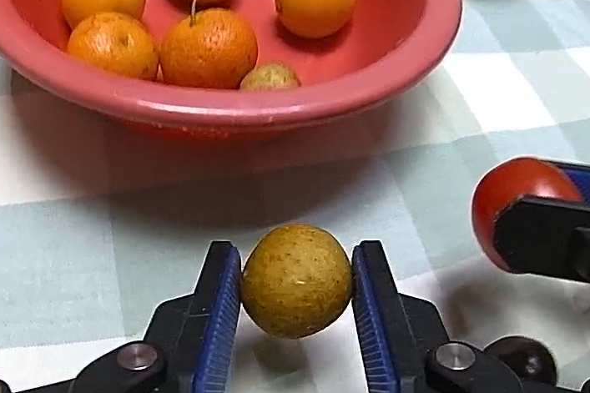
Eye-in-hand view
Relative to the tomato @ <516, 178>, tell me if the small yellow-brown round fruit @ <299, 272> is right or left in the image.
[a] right
[b] left
Answer: b
Is the small yellow-brown round fruit @ <299, 272> down or up from the tomato @ <516, 178> as it appears in the image?
[a] up
[b] down
Answer: b
Is the measured width of the small yellow-brown round fruit @ <299, 272> below 0.5 inches?
[a] Yes
[b] No
Answer: b
